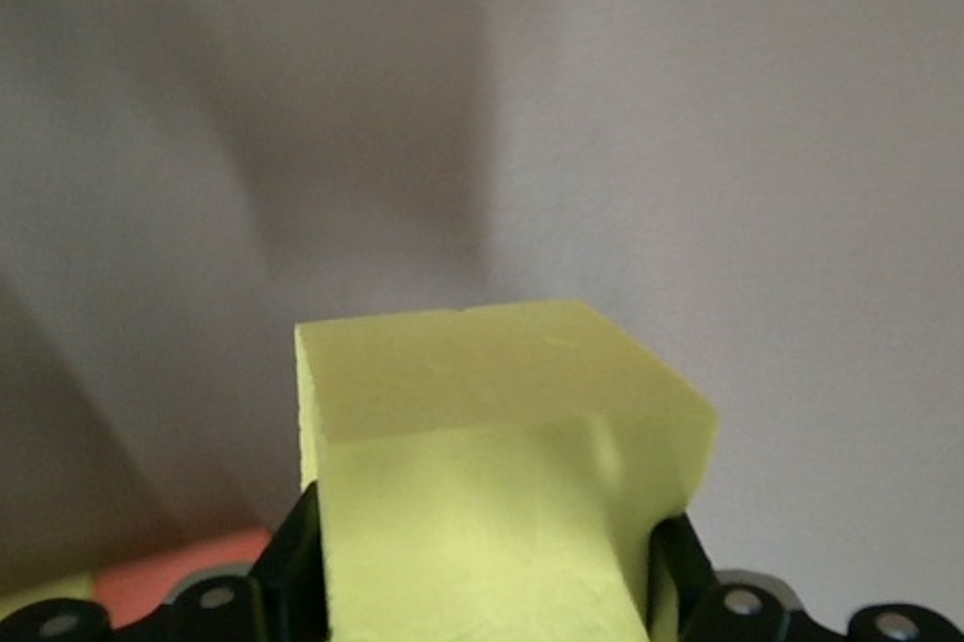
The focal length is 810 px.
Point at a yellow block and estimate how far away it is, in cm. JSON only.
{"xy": [498, 450], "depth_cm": 12.0}
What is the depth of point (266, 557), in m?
0.128
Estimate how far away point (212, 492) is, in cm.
26.8
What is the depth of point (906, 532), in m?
0.340
